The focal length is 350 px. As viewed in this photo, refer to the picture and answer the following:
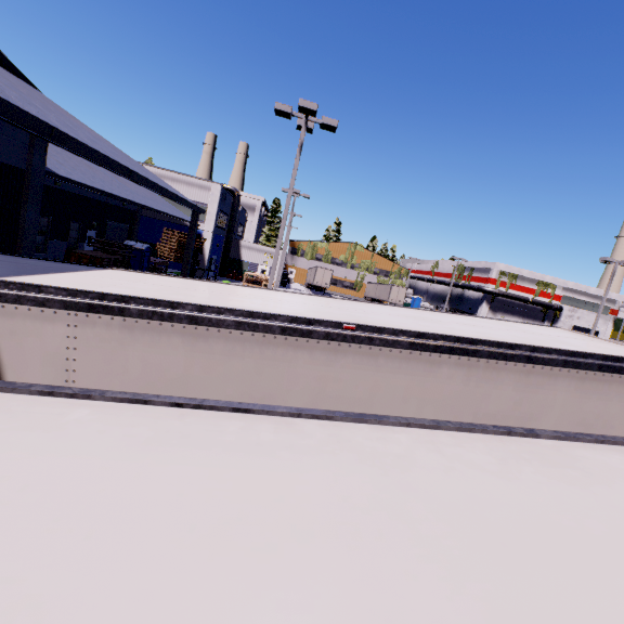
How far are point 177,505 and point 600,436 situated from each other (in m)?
1.93

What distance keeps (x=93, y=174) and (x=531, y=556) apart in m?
24.9

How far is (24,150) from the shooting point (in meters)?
12.5

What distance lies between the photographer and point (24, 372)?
12.2ft

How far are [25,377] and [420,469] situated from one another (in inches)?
165

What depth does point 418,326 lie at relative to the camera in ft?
14.7

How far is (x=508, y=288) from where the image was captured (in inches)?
2067

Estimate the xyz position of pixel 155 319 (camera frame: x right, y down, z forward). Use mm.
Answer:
(-1633, 74, 3697)

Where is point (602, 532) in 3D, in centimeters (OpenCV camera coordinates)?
(87, 66, 100)

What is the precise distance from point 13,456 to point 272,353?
2861 mm

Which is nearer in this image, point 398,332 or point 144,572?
point 144,572

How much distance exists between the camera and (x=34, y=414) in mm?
1262

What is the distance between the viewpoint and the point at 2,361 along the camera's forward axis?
3.67 meters

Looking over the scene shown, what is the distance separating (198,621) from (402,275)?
70977 mm

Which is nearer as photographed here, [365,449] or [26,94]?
[365,449]

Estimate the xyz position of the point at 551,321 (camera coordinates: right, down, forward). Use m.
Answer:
(38.38, 1.47, 53.92)

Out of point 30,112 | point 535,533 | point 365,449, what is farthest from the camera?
point 30,112

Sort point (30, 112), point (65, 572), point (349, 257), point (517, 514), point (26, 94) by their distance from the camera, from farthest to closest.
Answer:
point (349, 257), point (26, 94), point (30, 112), point (517, 514), point (65, 572)

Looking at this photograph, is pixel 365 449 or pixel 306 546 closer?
pixel 306 546

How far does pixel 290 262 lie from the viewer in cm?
6674

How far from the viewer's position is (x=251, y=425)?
4.52ft

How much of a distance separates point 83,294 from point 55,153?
20219mm

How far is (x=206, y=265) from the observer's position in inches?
1489
